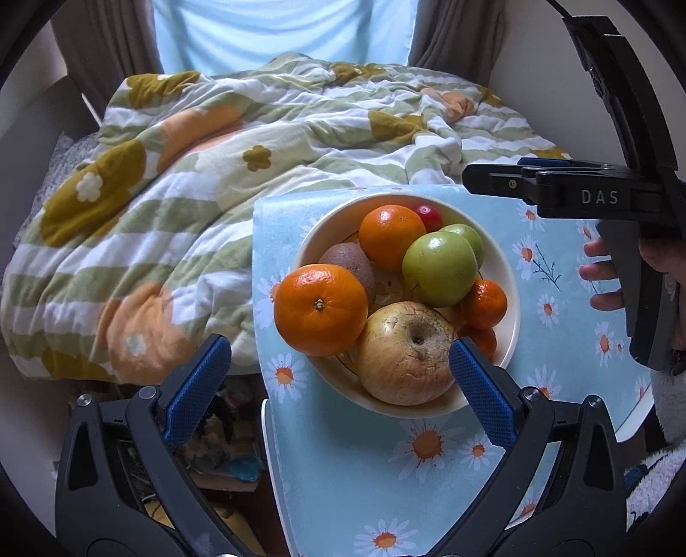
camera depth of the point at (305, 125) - 22.8 inches
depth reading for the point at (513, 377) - 7.7 inches
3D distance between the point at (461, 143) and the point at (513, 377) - 22.1 inches
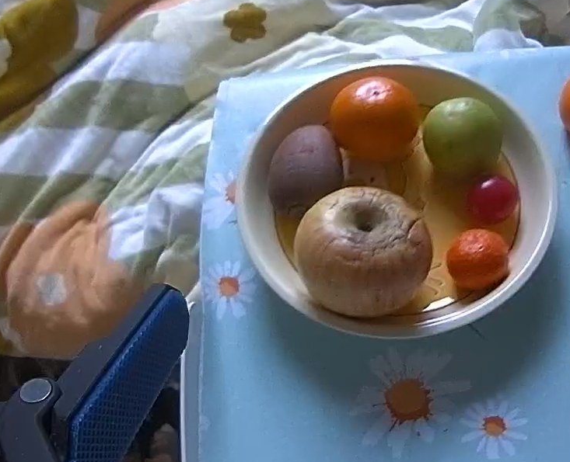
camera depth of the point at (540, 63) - 13.6 inches
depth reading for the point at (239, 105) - 15.1 inches
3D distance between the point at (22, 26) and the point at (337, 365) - 28.2 inches
